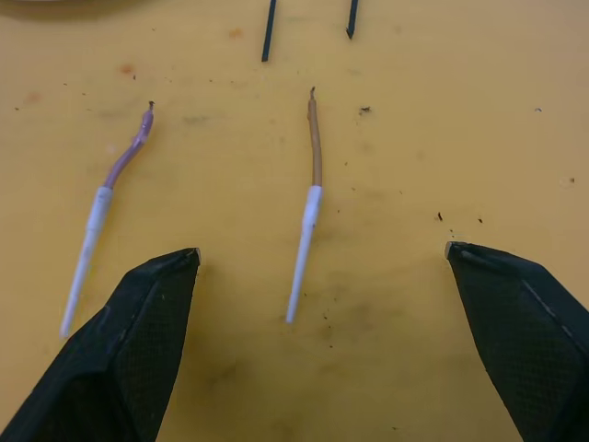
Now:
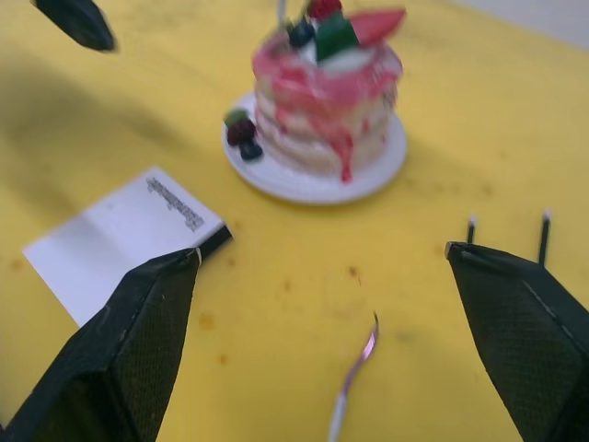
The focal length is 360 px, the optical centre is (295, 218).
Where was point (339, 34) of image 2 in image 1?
out of view
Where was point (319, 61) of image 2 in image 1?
out of view
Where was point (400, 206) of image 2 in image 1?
[189, 2]
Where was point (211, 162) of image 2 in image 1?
out of view
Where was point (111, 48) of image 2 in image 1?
out of view
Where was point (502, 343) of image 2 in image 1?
on the gripper
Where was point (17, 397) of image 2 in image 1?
out of view
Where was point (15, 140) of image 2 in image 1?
out of view
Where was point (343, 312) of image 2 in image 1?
[112, 111]
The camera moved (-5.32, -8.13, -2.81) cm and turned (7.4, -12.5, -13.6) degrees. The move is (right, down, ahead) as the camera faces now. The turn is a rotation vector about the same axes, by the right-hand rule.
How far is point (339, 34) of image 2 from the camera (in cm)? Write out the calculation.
In image 1: out of view, so can't triangulate
Depth by eye ≈ 17.6 cm
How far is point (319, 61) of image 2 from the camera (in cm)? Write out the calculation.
In image 1: out of view, so can't triangulate
Depth by eye ≈ 18.1 cm
